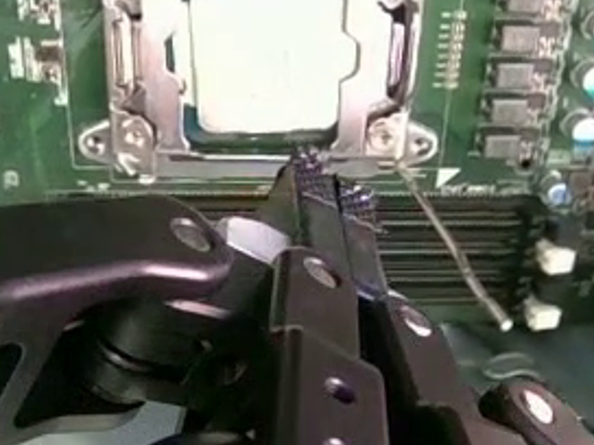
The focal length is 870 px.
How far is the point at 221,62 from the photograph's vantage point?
23.1 centimetres

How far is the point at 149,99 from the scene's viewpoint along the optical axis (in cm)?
23.5

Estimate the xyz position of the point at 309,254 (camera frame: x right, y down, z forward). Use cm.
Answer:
(0.2, 0.5, 12.3)

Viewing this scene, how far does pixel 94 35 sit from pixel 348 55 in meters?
0.07

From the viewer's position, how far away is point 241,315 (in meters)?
0.11

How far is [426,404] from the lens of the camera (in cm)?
10.3

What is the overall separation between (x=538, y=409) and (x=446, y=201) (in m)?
0.15

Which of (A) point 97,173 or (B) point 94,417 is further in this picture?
(A) point 97,173

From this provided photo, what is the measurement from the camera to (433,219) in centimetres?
26.3

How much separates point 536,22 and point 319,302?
0.15 m

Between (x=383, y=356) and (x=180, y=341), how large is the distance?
2.7 cm

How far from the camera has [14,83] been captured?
0.24 m

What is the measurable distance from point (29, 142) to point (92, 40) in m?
0.04

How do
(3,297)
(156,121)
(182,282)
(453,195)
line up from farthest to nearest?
(453,195)
(156,121)
(182,282)
(3,297)

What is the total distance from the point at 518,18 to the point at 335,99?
0.05 meters

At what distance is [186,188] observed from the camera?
0.26 m

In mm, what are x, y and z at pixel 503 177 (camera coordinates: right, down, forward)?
(61, -13, 263)

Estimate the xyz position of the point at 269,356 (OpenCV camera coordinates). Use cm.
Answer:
(-0.3, 1.5, 9.6)

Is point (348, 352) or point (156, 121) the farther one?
point (156, 121)

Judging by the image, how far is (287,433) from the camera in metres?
0.08

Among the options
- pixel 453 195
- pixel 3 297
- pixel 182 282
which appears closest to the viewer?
pixel 3 297

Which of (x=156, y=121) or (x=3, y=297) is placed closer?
(x=3, y=297)

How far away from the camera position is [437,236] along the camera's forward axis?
0.27m
